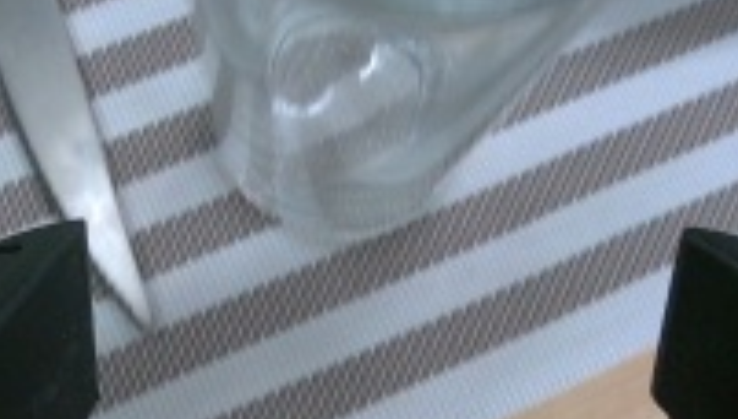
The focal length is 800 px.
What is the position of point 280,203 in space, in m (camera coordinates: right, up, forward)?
(-0.020, 0.001, 0.175)

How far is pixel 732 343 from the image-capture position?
0.299 ft

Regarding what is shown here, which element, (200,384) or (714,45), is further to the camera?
(714,45)

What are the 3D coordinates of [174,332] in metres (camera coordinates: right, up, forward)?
(-0.043, -0.027, 0.173)

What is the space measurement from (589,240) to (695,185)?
0.099ft

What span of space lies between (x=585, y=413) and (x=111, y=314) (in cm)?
10.7

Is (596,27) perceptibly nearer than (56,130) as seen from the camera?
No

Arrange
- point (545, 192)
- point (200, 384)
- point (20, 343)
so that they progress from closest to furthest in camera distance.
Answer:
point (20, 343) → point (200, 384) → point (545, 192)

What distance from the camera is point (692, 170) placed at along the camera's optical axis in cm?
19.7

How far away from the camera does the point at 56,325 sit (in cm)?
8.6

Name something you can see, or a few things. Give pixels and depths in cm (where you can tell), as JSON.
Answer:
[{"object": "knife", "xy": [42, 67], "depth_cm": 18.0}, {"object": "glass", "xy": [391, 31]}]

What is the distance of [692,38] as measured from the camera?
205 mm

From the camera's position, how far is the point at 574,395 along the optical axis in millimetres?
180

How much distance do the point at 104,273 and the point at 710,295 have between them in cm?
12.4

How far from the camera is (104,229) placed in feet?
0.567

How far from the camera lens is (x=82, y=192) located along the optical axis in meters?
0.174

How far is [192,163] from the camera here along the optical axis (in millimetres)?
183
